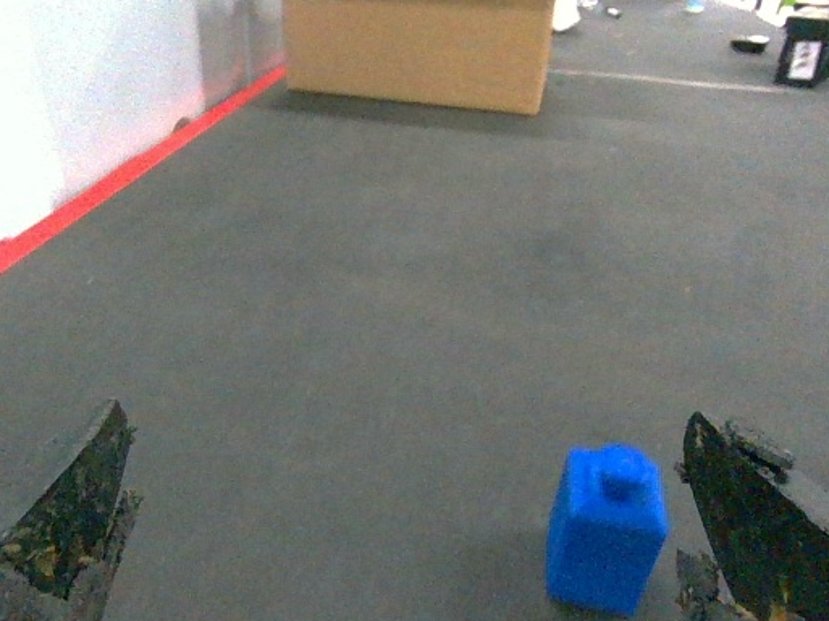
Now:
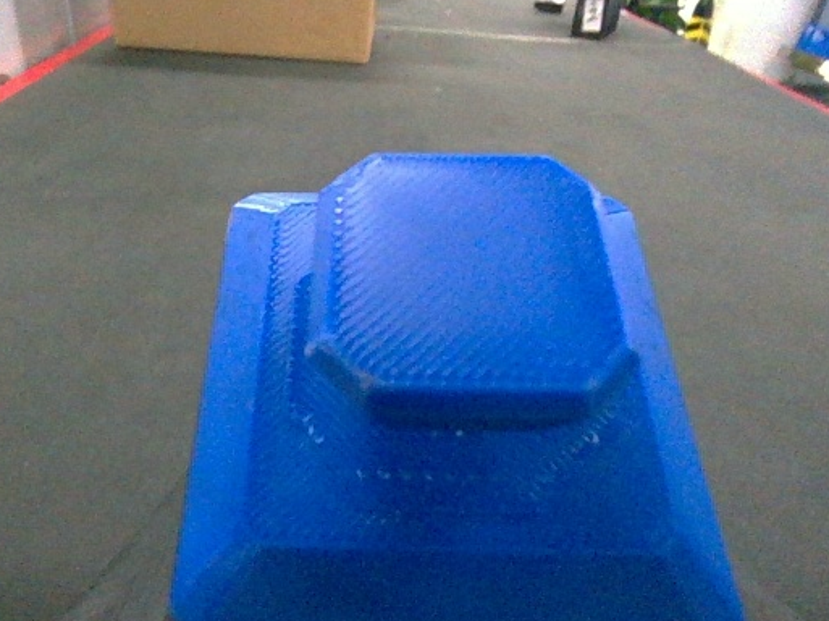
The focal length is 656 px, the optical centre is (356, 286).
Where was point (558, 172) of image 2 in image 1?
moved
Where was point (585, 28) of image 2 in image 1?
[793, 75]
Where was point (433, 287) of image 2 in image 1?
out of view
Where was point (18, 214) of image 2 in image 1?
[183, 273]
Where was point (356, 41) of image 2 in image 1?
[527, 91]
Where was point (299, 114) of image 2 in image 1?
[461, 173]
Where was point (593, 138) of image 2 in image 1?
[796, 218]
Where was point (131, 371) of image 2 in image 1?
[269, 468]
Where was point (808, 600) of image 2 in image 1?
out of view
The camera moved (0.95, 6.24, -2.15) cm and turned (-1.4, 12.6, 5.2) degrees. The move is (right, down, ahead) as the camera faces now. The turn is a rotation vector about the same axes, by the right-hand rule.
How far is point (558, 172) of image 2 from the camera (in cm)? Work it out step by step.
Same point in image 1: it moved, so can't triangulate
Depth ≈ 7.3 cm
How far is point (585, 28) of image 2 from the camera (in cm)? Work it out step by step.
Same point in image 1: (793, 75)
Lens distortion: small
Without the rotation = (793, 75) rotated by (1.4, -12.6, -5.2) degrees = (593, 52)
Disparity in y = 52 - 28 = 24 px
Pixels from centre = 52 - 286 = -234 px
Depth = (focal length × move down - pixels from centre × move ahead) / disparity = (656 × 6.24 - (-234) × (-2.15)) / 24 = (4093.44 - 503.1) / 24 = 3590.34 / 24 = 149.6 cm
